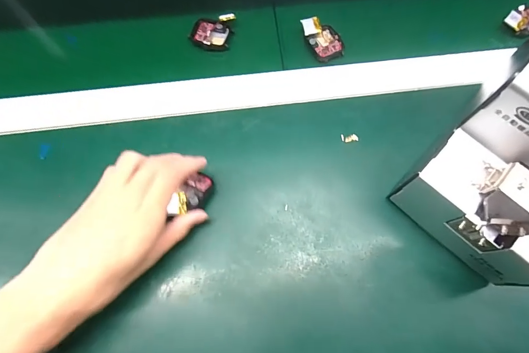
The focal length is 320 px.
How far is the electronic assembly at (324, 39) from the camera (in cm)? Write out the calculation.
Opposite edges: (312, 16), (332, 59)
True size ≈ 5.5 cm
Apparent size = √((332 − 312)² + (59 − 16)²) = 47 px
Depth = focal length × true size ÷ apparent size = 320 × 5.5 ÷ 47 = 37.4 cm
